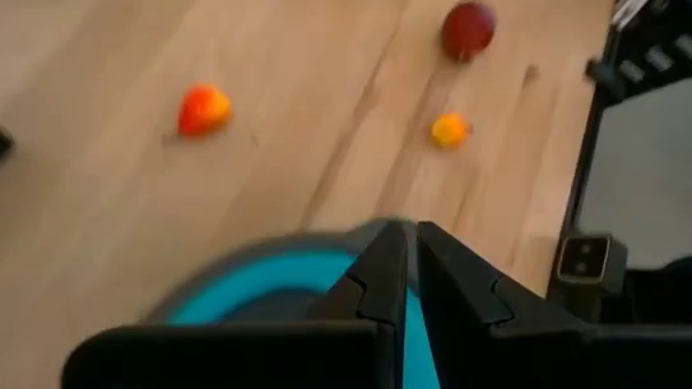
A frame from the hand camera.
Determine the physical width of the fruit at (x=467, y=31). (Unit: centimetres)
Something like 4.3 centimeters.
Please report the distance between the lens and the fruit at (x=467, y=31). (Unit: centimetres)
35.2 centimeters or so.
